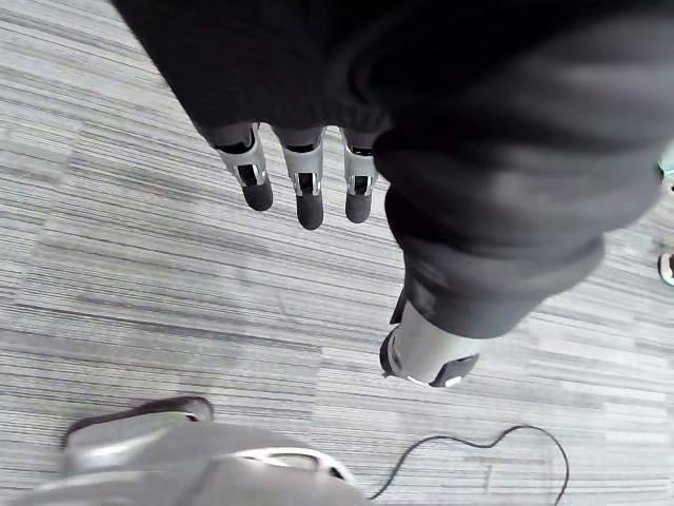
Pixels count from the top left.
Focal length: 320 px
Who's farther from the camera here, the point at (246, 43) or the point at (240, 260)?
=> point at (240, 260)
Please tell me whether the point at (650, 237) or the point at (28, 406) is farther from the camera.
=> point at (650, 237)
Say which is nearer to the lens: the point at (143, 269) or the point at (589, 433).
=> point at (143, 269)
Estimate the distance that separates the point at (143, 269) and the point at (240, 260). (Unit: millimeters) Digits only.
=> 138
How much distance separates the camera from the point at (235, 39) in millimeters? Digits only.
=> 61
